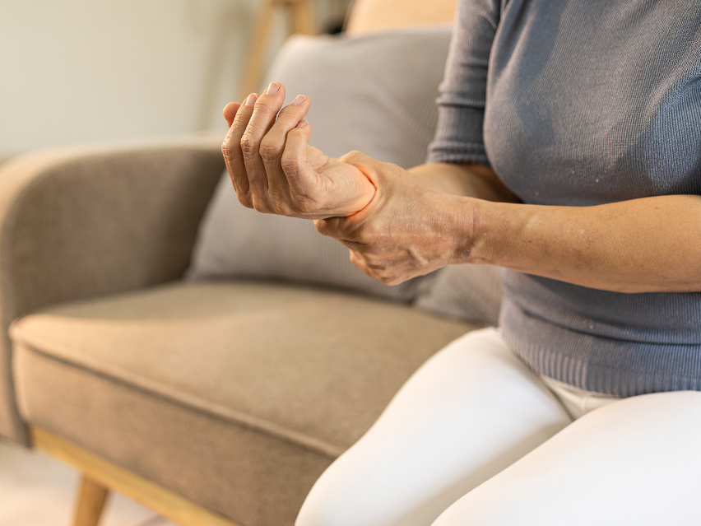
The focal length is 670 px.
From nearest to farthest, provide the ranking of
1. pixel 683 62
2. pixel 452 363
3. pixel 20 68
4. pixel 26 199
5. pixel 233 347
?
pixel 683 62 < pixel 452 363 < pixel 233 347 < pixel 26 199 < pixel 20 68

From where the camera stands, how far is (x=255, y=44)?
313cm

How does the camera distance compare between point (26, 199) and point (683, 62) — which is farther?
point (26, 199)

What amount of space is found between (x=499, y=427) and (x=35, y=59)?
2.40 metres

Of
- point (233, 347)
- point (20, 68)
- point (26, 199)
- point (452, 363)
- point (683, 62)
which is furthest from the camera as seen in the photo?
point (20, 68)

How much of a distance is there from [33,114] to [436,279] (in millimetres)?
1976

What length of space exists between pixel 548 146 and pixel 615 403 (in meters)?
0.24

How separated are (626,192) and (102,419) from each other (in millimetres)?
779

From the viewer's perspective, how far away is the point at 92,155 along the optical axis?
123cm

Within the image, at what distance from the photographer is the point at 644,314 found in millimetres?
618

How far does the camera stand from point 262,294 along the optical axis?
46.9 inches

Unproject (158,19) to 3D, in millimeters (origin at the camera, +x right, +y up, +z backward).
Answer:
(-822, 1042, -2855)

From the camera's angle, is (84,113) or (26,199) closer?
(26,199)

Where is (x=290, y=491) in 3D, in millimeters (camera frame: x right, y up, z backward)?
(-69, -264, -777)

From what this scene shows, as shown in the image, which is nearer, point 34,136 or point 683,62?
point 683,62

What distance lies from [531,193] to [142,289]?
0.87 meters

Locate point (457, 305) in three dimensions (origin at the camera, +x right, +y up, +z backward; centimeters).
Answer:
(17, -7, -106)

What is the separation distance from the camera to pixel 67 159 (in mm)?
1188

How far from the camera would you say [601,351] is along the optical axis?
0.64 m

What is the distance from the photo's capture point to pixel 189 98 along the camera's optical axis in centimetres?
306

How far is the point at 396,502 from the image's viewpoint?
1.84 ft

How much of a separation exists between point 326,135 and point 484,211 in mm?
635

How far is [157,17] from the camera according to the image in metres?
2.85
